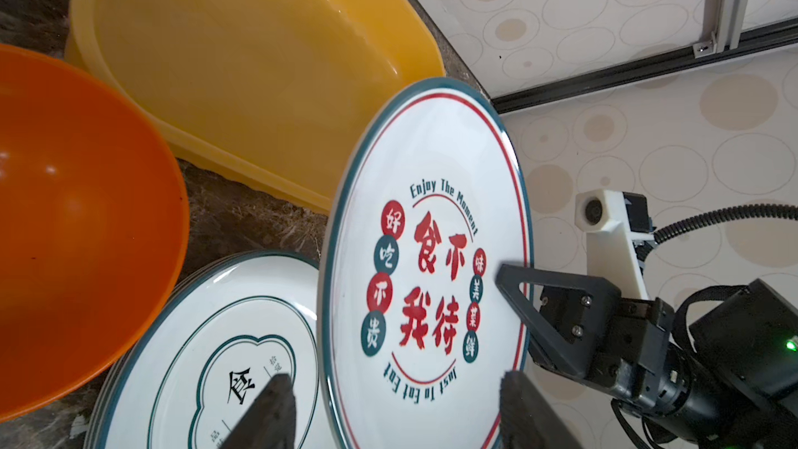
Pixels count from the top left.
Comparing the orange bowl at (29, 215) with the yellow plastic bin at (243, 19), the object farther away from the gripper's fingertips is the yellow plastic bin.
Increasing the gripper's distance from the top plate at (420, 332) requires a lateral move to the left.
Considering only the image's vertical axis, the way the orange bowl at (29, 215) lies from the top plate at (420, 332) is up.
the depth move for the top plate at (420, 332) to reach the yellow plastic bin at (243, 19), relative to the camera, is farther
